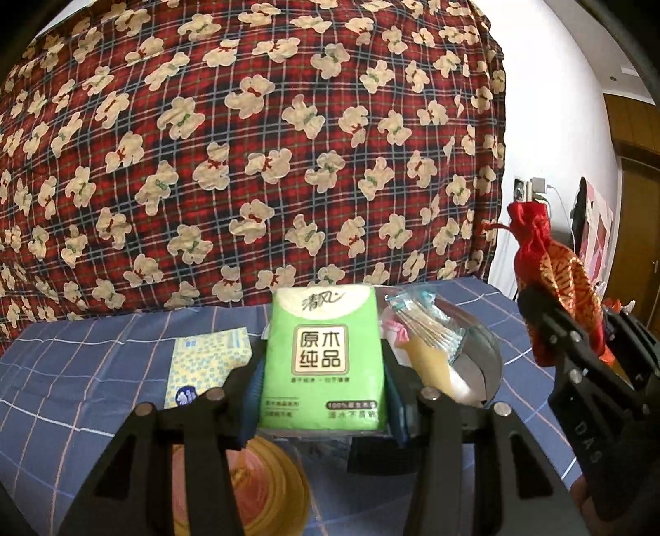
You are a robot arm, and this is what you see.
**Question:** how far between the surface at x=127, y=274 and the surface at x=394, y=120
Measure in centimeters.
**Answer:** 56.8 cm.

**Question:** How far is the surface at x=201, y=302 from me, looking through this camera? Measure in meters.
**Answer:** 0.427 m.

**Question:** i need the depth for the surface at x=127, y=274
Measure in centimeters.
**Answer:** 34.4 cm.

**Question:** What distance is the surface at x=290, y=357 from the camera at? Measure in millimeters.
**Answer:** 98 mm.

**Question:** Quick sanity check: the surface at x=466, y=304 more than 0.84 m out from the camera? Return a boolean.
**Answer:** False

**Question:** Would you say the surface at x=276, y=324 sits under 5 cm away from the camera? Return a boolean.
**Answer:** False

